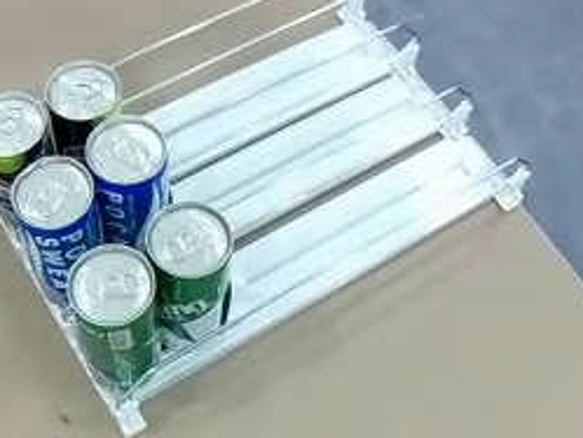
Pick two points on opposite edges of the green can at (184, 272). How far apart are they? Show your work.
Real size ≈ 4.2 cm
Endpoints: (158, 277), (227, 265)
Apparent size = √((227 - 158)² + (277 - 265)²) = 70 px
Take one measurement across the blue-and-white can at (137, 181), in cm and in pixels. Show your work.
Real size ≈ 4.7 cm
Endpoints: (93, 184), (168, 179)
Apparent size = √((168 - 93)² + (184 - 179)²) = 75 px
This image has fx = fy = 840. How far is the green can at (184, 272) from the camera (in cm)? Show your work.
Depth = focal length × real size / apparent size = 840 × 4.2 / 70 = 50.4 cm
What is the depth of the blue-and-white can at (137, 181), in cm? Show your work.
Depth = focal length × real size / apparent size = 840 × 4.7 / 75 = 52.6 cm
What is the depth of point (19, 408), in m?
0.601
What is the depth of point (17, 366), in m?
0.612
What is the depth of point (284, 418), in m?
0.607
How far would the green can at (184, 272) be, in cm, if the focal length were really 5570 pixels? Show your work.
Depth = focal length × real size / apparent size = 5570 × 4.2 / 70 = 334.2 cm
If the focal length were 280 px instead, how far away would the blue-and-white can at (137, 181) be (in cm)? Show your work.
Depth = focal length × real size / apparent size = 280 × 4.7 / 75 = 17.5 cm
